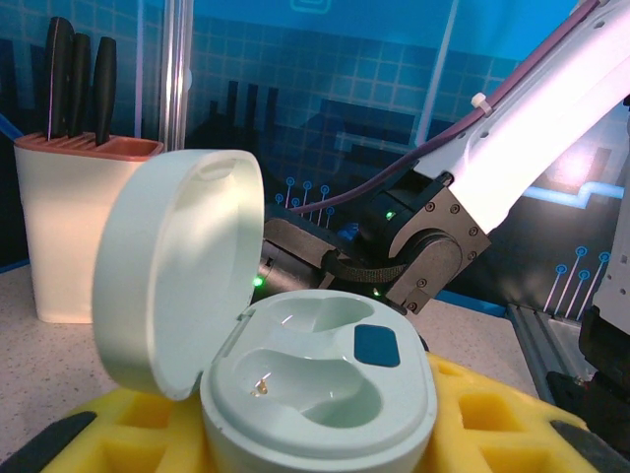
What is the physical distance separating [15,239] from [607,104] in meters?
0.714

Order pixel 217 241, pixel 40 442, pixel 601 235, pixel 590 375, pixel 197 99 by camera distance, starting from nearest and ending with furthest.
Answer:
pixel 40 442 < pixel 217 241 < pixel 590 375 < pixel 601 235 < pixel 197 99

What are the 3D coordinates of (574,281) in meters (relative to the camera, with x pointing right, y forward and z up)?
(0.451, 0.659, -0.079)

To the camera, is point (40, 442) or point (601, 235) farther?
point (601, 235)

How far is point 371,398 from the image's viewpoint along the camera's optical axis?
0.204ft

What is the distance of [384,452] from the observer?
0.171 feet

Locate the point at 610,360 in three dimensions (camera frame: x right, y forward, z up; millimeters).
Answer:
(281, 360, -118)

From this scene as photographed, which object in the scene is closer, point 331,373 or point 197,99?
point 331,373

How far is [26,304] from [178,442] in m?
0.523

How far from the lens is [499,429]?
0.067 meters

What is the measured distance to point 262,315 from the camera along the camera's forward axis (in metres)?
0.084

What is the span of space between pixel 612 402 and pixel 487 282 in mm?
348

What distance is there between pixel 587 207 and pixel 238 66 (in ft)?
2.198

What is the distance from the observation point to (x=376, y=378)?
65 millimetres

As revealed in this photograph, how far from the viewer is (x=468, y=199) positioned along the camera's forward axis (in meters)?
0.242

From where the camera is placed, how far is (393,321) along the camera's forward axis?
3.31 inches

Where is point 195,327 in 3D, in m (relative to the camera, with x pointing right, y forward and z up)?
(-0.024, 0.077, -0.018)

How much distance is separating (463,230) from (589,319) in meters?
0.244

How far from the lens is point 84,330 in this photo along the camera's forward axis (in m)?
0.431

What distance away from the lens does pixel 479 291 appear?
71.4 cm

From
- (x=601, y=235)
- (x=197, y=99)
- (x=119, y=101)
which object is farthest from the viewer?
(x=197, y=99)

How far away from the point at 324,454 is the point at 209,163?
0.161 ft

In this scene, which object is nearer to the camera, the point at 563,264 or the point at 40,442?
the point at 40,442
